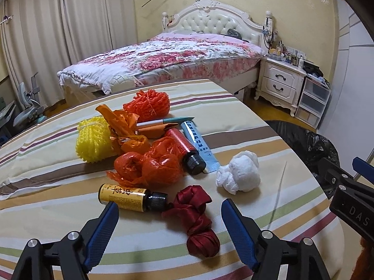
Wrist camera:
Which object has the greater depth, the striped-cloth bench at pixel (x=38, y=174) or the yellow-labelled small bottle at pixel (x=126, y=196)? striped-cloth bench
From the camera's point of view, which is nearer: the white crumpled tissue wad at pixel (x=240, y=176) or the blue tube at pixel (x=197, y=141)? white crumpled tissue wad
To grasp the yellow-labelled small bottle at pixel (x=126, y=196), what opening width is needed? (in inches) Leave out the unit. 0.9
